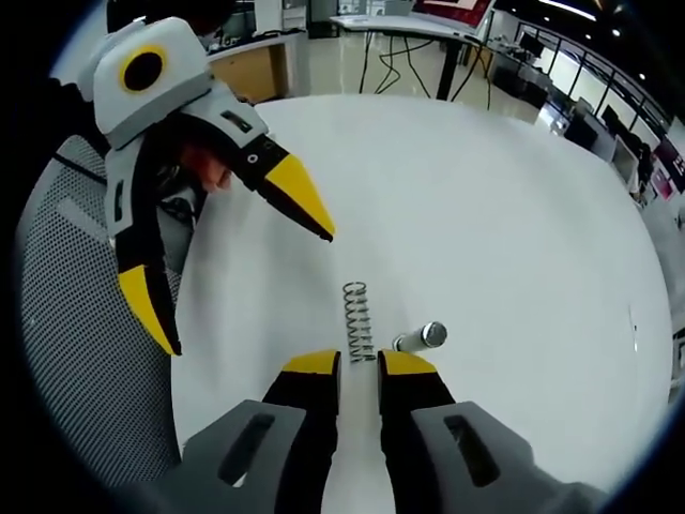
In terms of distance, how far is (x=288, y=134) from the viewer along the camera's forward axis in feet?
0.84

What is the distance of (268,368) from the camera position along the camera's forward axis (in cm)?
12.8

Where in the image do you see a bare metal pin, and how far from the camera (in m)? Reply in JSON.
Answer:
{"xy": [420, 337], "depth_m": 0.090}

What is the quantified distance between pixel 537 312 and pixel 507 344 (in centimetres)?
4.9

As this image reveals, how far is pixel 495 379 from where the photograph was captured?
121 mm

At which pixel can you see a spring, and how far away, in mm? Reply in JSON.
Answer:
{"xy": [359, 319], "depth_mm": 146}

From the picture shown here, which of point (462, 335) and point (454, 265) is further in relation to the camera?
point (454, 265)

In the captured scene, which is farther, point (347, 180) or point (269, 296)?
point (347, 180)

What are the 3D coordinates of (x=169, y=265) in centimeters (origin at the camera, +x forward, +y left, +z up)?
(15.6, 16.3, -1.0)

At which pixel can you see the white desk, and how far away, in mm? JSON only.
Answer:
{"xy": [503, 214], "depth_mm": 196}

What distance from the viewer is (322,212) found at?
0.365 ft

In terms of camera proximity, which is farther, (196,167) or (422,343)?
(196,167)

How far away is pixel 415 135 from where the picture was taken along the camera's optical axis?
0.26 metres

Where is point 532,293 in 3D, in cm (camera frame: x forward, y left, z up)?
(15.3, -16.3, -3.6)

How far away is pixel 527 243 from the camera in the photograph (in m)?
0.18

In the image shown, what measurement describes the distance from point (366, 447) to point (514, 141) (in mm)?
457

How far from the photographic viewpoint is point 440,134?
265 millimetres

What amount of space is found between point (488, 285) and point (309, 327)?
14.1 centimetres

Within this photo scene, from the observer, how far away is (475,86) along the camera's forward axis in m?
2.31

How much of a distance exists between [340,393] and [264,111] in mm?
388
